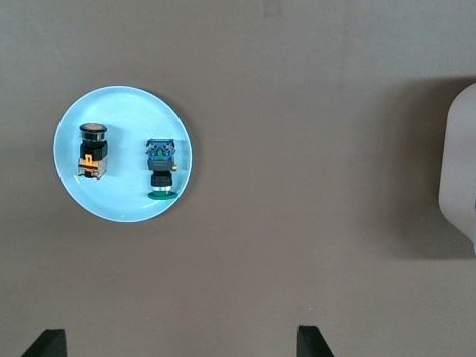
**Question:** Tell me whether the light blue plate at pixel column 135, row 116 is above or below the gripper axis in the wrist view, and how far. (in metres) Reply in plain English.
**Answer:** 0.124 metres up in the wrist view.

**Question:** How far ahead of your fingertips is the light blue plate at pixel column 135, row 116, counting only the way the gripper faces, in metres? Reply in plain English.
**Answer:** Estimated 0.370 metres.

**Question:** In this wrist-cam shot, is the light blue plate at pixel column 135, row 116 on the left or the right side of the fingers? Reply in plain English.
**Answer:** From what I can see, left.

